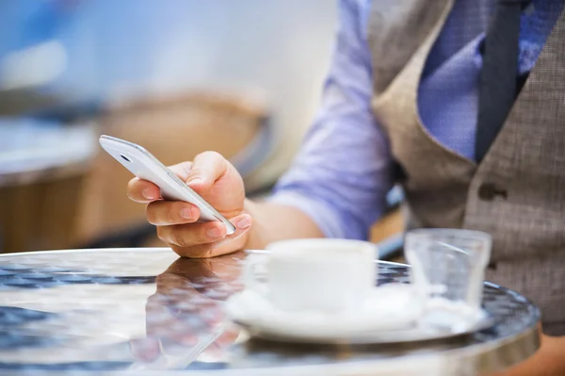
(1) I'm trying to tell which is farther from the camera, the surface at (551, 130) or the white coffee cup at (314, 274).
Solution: The surface at (551, 130)
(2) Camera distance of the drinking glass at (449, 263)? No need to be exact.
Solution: ~909 mm
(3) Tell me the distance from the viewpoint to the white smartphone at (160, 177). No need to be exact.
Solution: ~1064 mm
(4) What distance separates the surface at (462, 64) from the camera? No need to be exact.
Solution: ~1434 mm
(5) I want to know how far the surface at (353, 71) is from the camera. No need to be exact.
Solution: ~1591 mm
